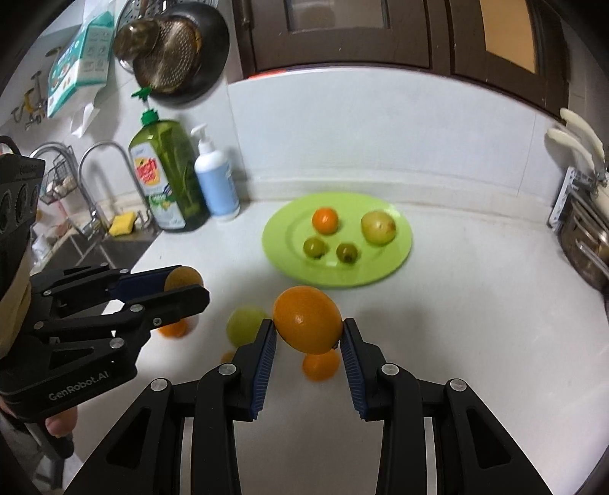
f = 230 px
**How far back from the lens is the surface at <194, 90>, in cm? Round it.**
Approximately 30 cm

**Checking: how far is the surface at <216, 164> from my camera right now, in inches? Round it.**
Approximately 14 in

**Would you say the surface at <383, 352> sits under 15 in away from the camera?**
Yes

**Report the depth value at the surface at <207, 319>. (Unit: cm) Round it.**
Approximately 27 cm

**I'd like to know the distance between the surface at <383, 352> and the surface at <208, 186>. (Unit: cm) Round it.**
Approximately 37 cm

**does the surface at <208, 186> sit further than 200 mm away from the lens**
Yes

